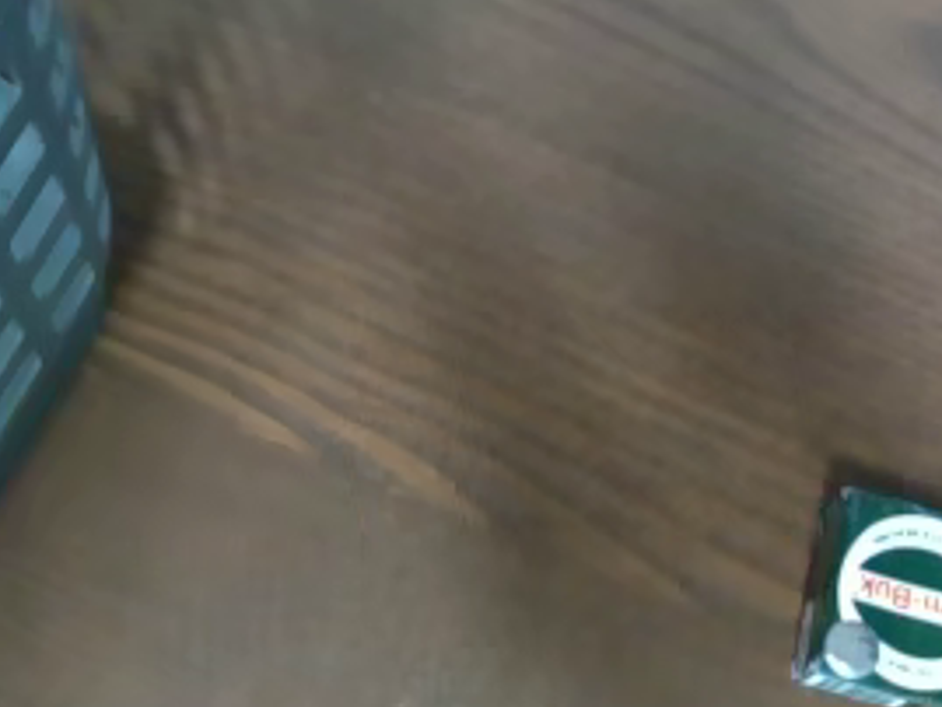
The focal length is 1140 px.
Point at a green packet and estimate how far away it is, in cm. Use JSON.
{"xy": [912, 575], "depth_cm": 35.9}
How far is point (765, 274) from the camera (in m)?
0.415
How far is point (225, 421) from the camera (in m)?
0.377
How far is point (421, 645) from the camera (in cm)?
36.3
